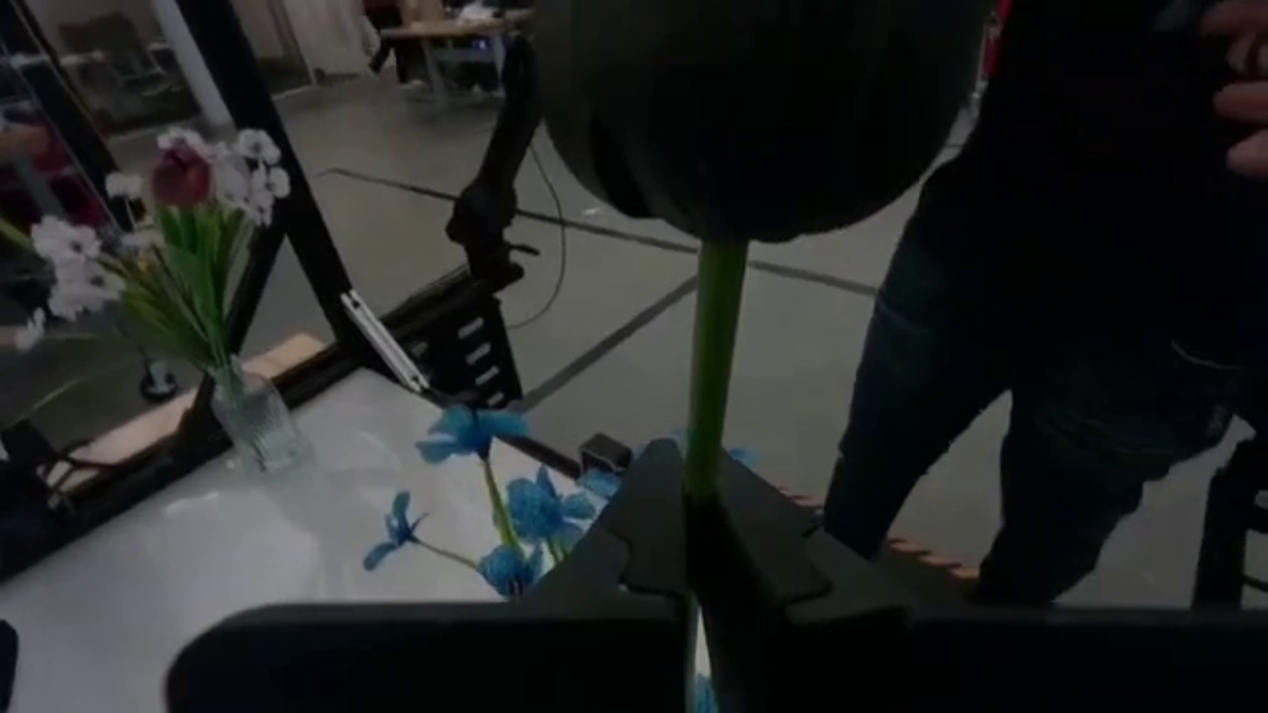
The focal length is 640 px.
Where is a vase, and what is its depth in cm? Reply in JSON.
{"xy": [252, 414], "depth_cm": 66.7}
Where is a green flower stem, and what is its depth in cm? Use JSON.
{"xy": [724, 258], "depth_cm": 7.3}
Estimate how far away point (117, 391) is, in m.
2.459
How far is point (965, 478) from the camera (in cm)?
160.8
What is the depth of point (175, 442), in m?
0.719
